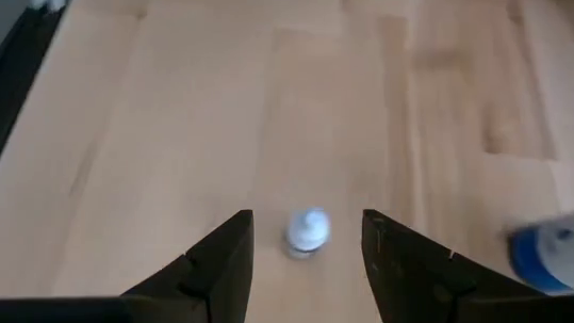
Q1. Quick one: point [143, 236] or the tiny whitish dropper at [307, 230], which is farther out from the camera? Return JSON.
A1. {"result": "point [143, 236]"}

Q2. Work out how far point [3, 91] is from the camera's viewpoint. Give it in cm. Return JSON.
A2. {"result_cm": 19.8}

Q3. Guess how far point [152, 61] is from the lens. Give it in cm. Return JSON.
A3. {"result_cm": 21.3}

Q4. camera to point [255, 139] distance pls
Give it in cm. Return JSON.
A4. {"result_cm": 19.6}

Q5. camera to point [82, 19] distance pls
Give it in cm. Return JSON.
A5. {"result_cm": 22.2}

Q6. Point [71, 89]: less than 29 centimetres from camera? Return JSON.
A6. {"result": true}

